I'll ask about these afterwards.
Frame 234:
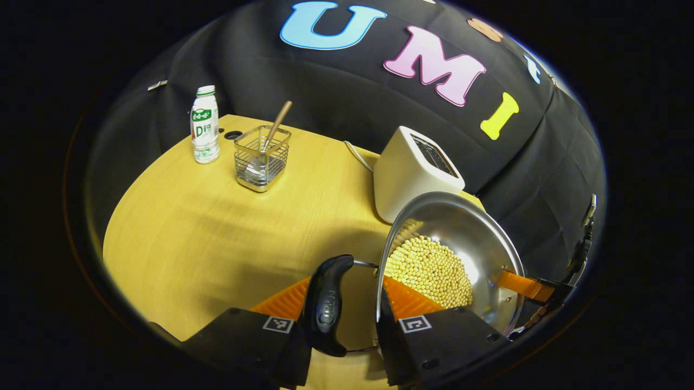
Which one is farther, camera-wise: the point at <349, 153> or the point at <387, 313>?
The point at <349, 153>.

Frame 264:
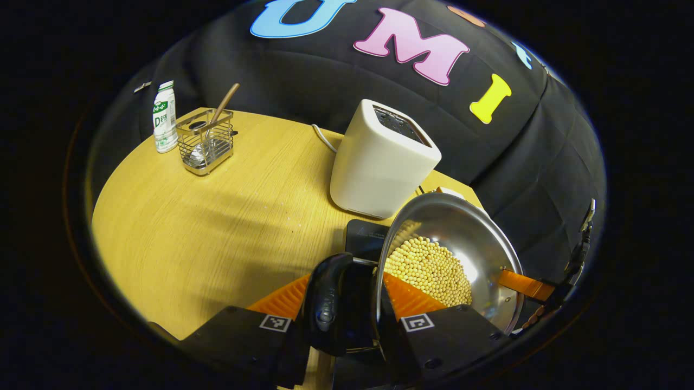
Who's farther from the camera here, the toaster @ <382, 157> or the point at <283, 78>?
The point at <283, 78>.

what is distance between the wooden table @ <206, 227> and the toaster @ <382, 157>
About 25.9 cm.

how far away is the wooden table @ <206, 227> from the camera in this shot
About 17.7 cm.

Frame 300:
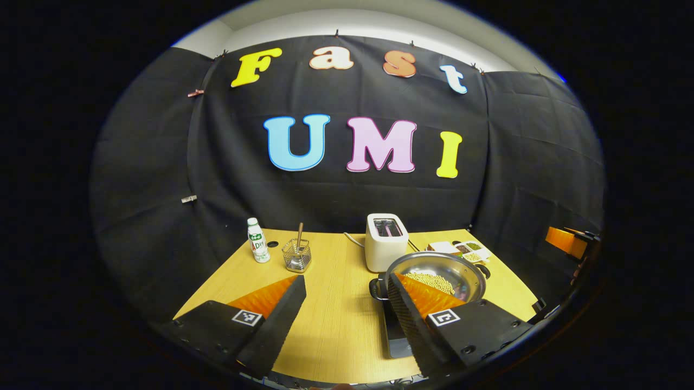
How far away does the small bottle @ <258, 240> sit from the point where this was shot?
About 53.3 cm.

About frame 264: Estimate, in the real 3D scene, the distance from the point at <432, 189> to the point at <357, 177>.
About 29.6 cm.

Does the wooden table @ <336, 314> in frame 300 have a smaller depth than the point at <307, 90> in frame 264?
Yes.

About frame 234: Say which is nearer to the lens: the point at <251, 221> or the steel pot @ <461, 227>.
The steel pot @ <461, 227>.

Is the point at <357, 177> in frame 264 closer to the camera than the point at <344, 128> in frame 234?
Yes.

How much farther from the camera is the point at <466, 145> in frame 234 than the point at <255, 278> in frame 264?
48.9 cm.

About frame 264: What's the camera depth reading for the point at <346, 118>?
About 56.8 cm.

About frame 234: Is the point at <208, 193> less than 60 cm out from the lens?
Yes.

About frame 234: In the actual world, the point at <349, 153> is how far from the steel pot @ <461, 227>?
About 40.4 cm.

